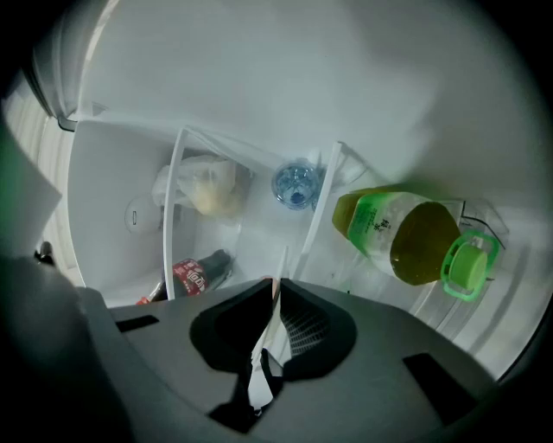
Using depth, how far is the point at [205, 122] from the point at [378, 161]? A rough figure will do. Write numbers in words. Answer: Nineteen centimetres.
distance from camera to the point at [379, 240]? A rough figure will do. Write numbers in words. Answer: Twelve centimetres.
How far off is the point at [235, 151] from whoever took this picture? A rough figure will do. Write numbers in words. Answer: Twenty-one centimetres.
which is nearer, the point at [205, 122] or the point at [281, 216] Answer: The point at [205, 122].
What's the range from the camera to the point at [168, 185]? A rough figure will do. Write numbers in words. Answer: Fourteen centimetres.
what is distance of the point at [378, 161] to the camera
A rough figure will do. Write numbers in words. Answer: Eleven centimetres.
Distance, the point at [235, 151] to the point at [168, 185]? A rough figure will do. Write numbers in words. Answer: Twelve centimetres.
